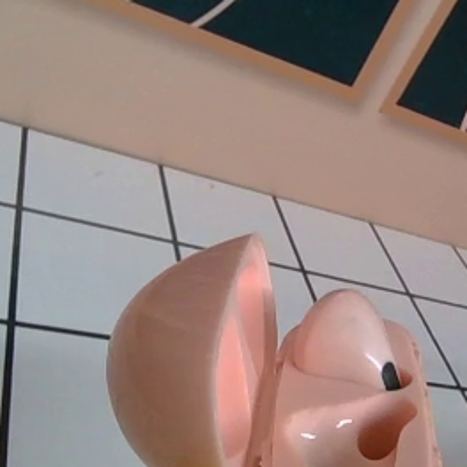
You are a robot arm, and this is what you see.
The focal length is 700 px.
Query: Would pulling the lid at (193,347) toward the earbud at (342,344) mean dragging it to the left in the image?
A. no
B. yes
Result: A
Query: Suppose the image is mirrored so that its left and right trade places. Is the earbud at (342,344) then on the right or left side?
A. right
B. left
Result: B
